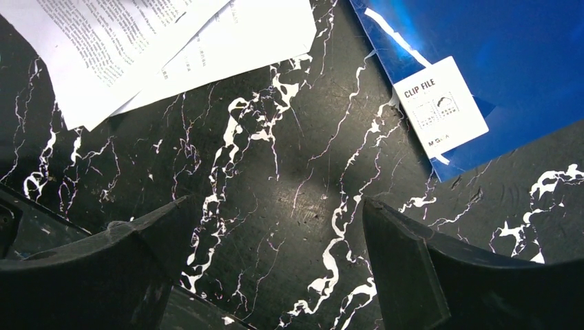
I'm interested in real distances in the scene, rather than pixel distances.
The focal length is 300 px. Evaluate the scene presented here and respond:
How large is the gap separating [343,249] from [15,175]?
39.2 centimetres

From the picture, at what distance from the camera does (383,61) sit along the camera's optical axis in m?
0.254

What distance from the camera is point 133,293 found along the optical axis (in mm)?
90

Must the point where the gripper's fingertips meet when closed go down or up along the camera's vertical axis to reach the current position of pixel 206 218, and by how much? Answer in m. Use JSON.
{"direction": "down", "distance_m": 0.035}

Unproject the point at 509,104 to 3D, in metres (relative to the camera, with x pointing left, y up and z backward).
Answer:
(-0.182, 0.054, -0.247)

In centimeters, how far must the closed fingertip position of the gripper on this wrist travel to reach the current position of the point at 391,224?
6.0

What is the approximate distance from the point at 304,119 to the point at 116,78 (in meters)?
0.209

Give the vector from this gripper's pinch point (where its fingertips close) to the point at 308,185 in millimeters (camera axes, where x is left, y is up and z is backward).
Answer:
(-23, 0, -144)

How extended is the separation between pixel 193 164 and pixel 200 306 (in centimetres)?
15.9

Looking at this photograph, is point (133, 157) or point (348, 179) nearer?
point (348, 179)

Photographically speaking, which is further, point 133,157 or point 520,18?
point 133,157

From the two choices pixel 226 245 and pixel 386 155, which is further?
pixel 226 245

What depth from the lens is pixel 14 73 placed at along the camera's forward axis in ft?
1.113

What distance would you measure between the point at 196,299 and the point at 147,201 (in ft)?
0.399

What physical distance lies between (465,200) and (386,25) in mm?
171

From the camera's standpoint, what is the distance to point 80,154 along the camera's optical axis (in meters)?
0.334

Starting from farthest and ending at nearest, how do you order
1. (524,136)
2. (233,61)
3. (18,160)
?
(18,160)
(233,61)
(524,136)

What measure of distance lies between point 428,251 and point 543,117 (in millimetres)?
245

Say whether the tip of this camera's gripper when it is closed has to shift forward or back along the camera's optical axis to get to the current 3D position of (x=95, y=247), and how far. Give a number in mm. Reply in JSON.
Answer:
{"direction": "back", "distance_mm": 69}

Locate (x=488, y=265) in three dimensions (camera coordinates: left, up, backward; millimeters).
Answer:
(-41, -20, -62)

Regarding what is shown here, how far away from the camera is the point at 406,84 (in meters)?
0.251

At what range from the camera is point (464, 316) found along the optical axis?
0.210ft

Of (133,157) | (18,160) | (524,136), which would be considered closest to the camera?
(524,136)

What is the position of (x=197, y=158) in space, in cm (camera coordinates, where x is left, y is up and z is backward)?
(9.9, 1.0, -31.1)

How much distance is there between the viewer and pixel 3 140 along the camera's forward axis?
351mm

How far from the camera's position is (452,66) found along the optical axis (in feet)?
0.808

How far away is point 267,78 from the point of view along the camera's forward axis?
0.953ft
